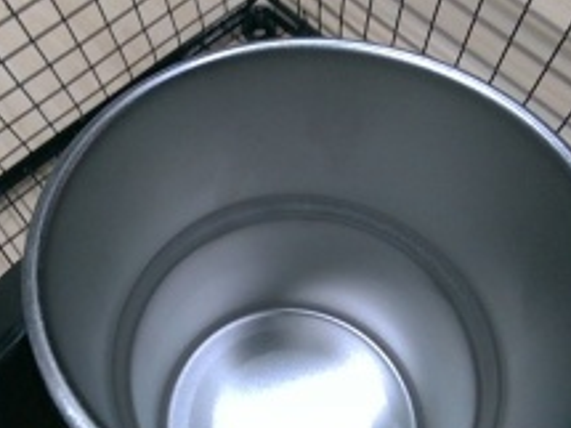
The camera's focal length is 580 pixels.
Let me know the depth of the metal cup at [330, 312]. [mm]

117

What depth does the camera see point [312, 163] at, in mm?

101

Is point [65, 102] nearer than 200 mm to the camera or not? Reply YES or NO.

NO.

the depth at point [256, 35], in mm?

254

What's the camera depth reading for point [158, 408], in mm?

102

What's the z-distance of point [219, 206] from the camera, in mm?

101

